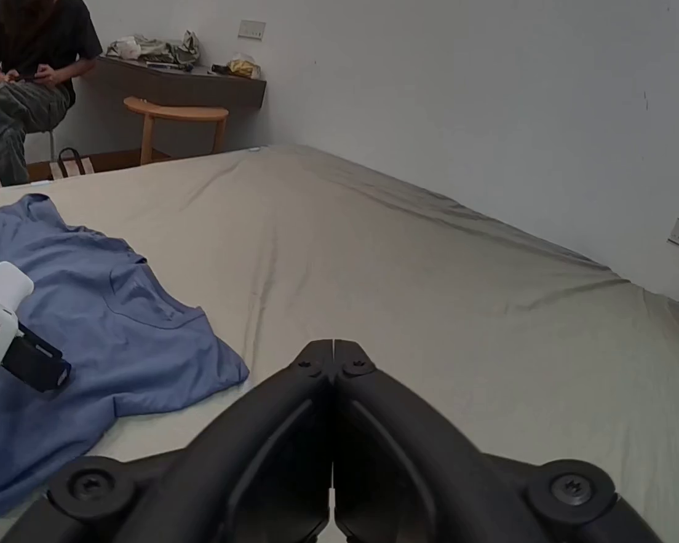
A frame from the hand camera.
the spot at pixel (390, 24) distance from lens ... 1145 mm
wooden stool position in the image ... (176, 114)
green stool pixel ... Not in the image
